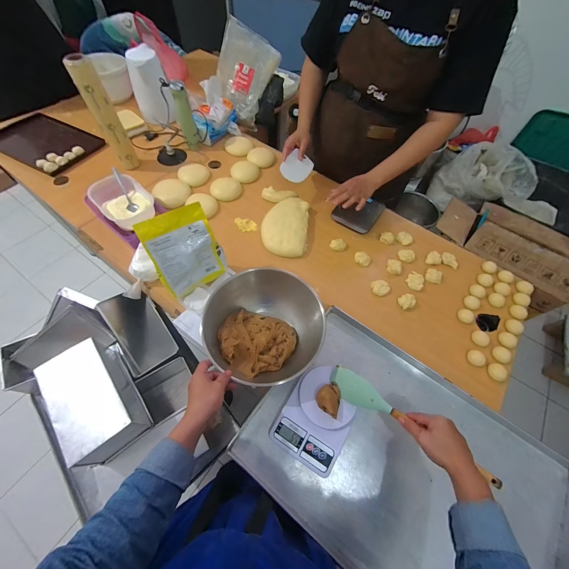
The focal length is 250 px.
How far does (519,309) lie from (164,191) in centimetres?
112.9

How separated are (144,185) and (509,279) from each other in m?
1.20

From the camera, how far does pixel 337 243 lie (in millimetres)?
779

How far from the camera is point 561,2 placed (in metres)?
1.21

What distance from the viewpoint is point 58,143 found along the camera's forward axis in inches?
38.91

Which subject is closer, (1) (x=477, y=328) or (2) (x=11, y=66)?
(1) (x=477, y=328)

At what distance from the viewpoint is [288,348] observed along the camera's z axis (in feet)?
1.94

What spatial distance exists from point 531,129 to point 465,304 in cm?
166.6

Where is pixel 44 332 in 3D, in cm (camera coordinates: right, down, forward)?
(-65.9, 13.0, 69.1)

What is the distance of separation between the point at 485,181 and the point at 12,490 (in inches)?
104.76

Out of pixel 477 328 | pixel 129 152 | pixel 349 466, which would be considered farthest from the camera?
pixel 129 152

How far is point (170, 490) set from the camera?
341 mm

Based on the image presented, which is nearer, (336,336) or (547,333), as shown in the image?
(336,336)

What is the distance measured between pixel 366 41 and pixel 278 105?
59.8 centimetres

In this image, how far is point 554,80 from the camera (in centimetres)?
138.6

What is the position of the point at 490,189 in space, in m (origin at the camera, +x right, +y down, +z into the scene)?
(1.130, -0.523, 1.382)

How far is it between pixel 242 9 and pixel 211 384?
2.52 meters

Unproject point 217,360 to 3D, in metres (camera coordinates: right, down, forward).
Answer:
(-0.146, 0.166, 0.550)

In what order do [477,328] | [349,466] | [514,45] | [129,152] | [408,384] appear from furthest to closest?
1. [514,45]
2. [129,152]
3. [477,328]
4. [408,384]
5. [349,466]

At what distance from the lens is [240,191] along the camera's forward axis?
89.3 cm

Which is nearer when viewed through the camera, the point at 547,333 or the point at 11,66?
the point at 11,66

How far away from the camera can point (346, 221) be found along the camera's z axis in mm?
834

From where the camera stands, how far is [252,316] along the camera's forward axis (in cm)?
62.8
